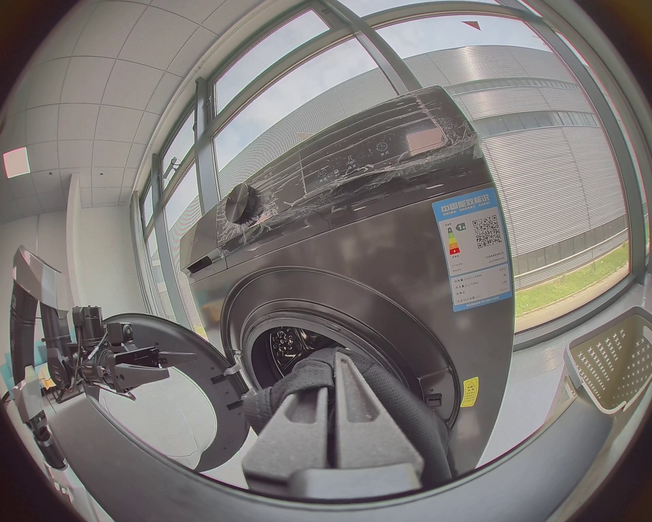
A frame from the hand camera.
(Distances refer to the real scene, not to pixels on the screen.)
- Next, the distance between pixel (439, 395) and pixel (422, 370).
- around 5.1 cm
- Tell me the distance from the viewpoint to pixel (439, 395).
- around 16.8 cm
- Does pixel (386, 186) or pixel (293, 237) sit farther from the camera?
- pixel (293, 237)
